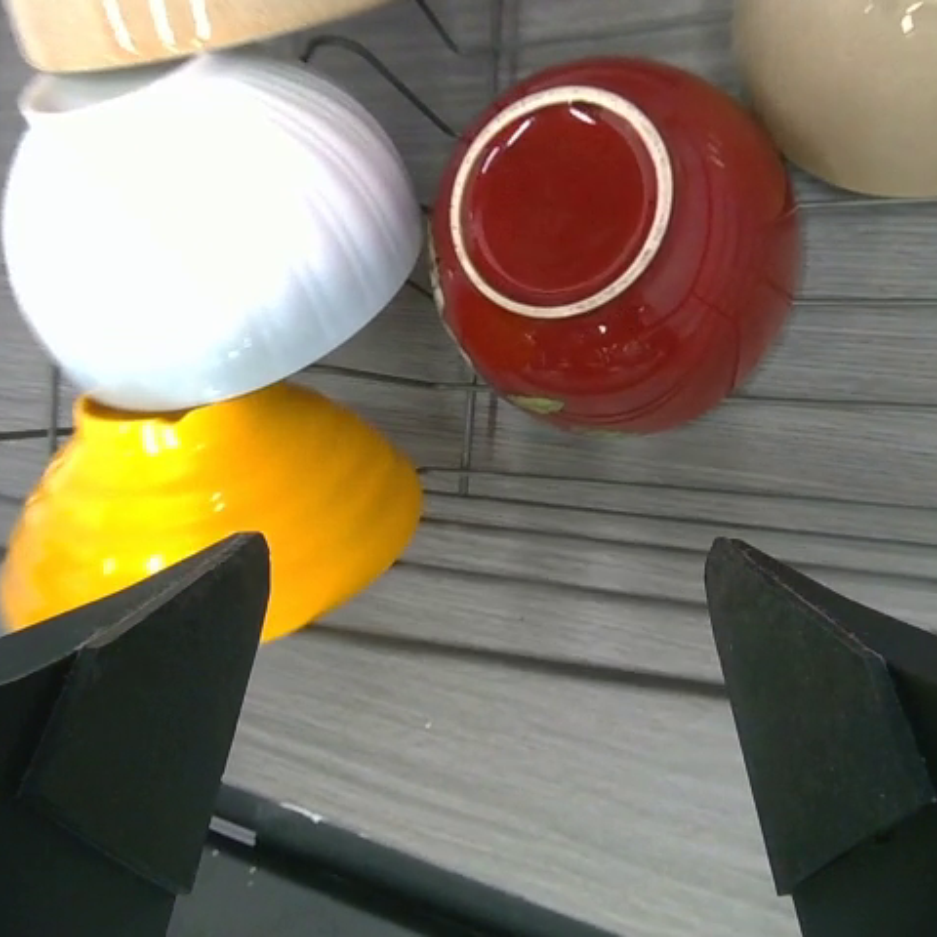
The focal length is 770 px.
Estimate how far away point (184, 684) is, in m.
0.110
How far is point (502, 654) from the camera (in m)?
0.297
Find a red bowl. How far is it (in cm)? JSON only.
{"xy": [611, 244], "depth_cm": 18.8}
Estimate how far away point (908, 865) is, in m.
0.077
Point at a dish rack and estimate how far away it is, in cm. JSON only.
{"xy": [885, 469], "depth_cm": 24.3}
